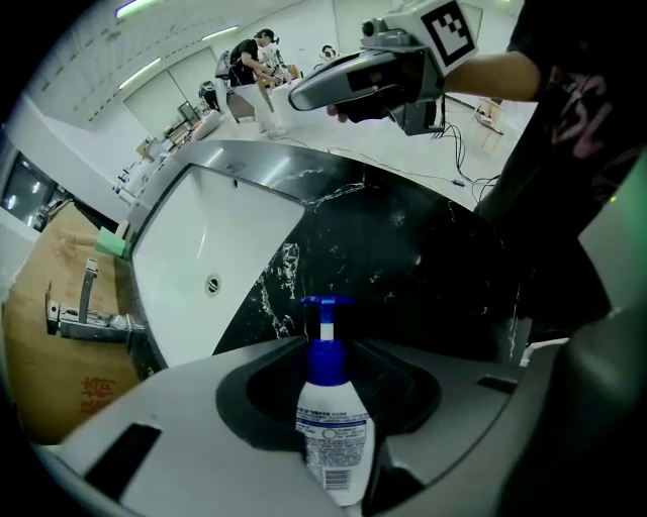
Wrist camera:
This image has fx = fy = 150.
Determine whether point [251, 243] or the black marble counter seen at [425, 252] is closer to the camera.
black marble counter seen at [425, 252]
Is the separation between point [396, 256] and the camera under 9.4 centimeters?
No.
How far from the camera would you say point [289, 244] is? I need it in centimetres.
15.1
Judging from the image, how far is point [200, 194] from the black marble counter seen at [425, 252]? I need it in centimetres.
47.0
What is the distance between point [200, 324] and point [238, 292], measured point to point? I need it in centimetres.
14.4
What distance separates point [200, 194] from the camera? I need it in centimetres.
30.4
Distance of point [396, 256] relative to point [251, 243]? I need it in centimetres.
28.2
